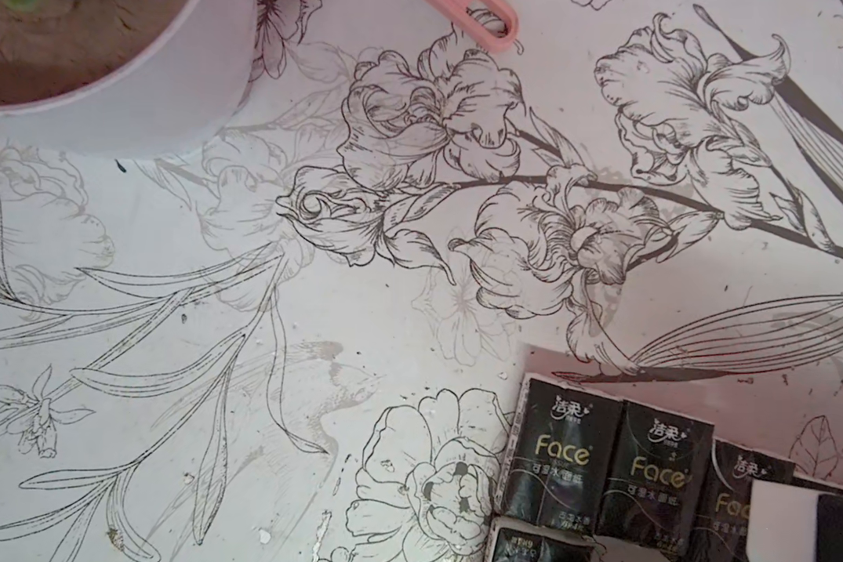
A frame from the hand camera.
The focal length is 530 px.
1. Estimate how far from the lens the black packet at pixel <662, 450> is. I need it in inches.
9.9 in.
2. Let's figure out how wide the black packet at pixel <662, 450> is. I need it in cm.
4.6 cm.
